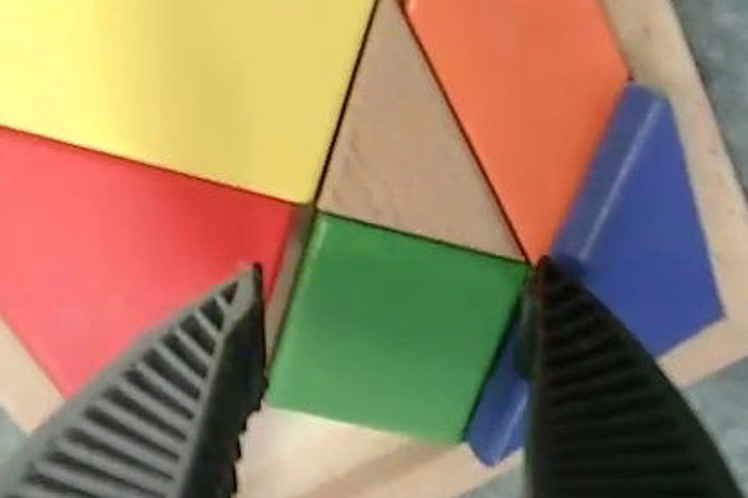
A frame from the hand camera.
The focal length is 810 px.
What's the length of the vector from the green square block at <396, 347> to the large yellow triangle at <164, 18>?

Approximately 0.06 m.

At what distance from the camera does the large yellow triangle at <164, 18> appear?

It's about 0.11 m away.

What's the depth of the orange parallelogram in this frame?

It's 0.11 m away.

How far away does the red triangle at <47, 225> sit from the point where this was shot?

Around 0.12 m.

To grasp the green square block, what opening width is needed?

Somewhere near 0.03 m.

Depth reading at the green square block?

0.12 m, roughly.

